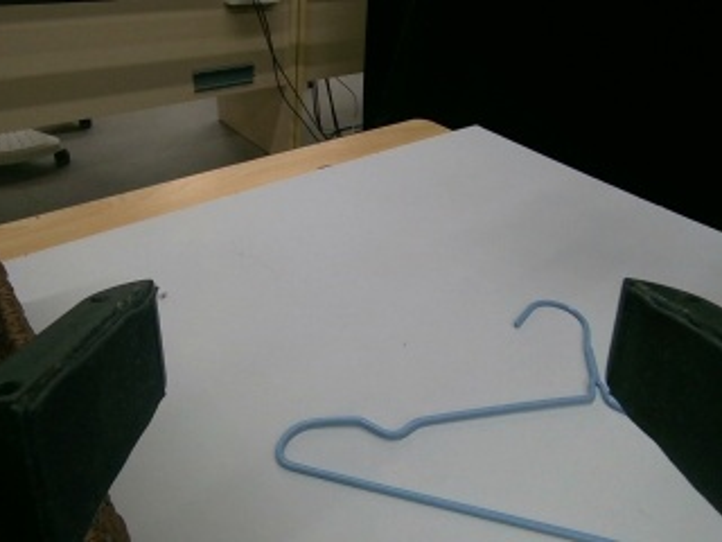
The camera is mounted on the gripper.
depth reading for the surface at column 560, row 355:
14.5in
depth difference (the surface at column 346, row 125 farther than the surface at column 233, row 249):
58.7in
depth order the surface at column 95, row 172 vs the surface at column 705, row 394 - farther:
the surface at column 95, row 172
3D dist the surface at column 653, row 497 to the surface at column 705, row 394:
10.5in
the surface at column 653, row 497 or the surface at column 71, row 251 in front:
the surface at column 653, row 497
